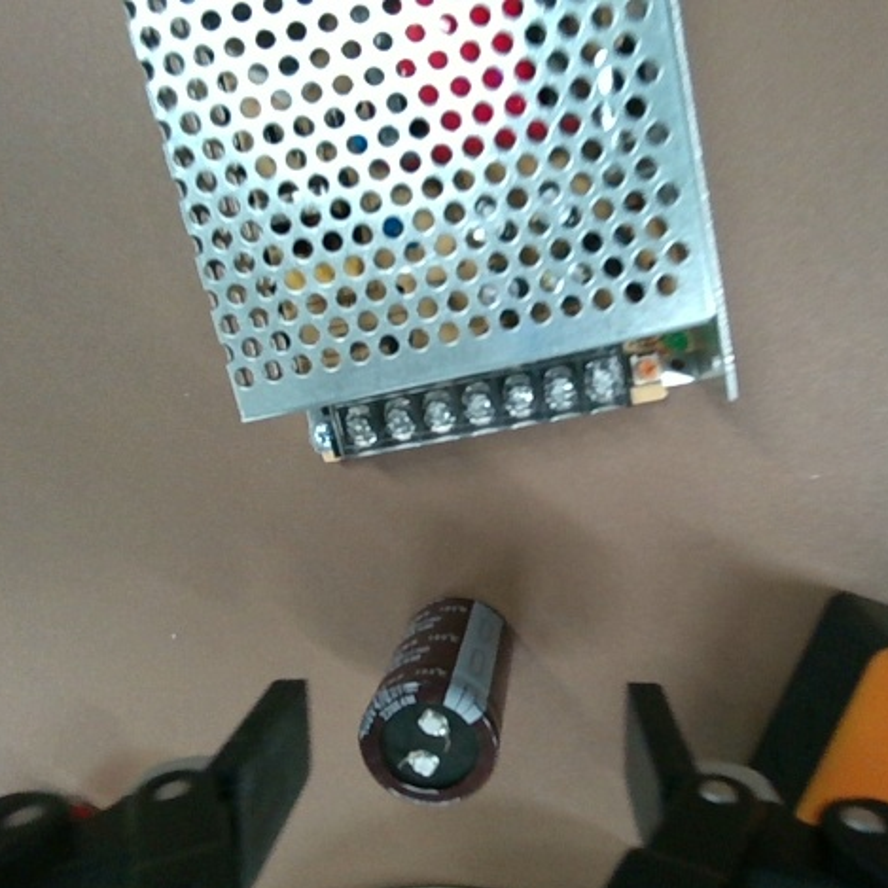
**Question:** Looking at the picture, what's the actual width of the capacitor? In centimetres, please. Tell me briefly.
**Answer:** My estimate is 2.6 cm.

